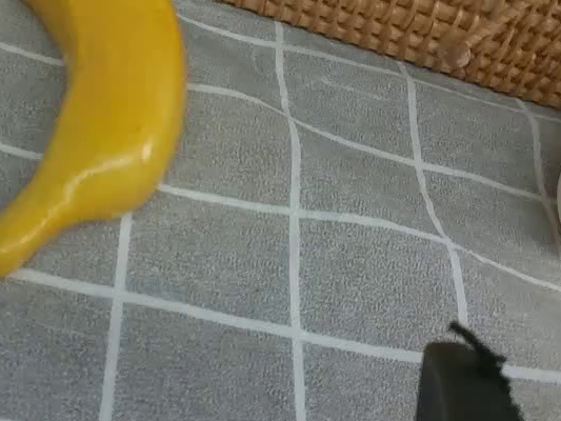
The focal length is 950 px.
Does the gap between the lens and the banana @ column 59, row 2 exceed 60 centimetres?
no
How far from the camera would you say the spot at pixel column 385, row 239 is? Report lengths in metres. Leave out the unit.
0.307
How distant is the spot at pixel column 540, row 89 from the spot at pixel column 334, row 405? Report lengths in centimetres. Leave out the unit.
16.5
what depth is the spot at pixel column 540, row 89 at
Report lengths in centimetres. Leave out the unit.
36.1
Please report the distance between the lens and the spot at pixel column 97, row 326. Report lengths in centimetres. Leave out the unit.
23.8
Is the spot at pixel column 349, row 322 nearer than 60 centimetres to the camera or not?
yes
